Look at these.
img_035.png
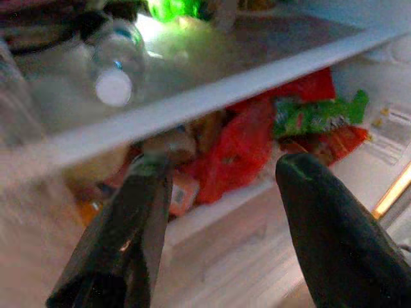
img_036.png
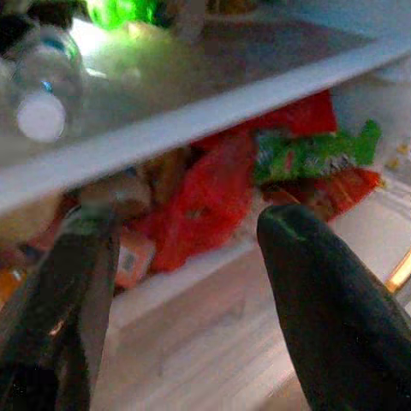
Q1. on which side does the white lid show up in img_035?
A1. Left

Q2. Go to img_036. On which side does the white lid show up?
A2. Left

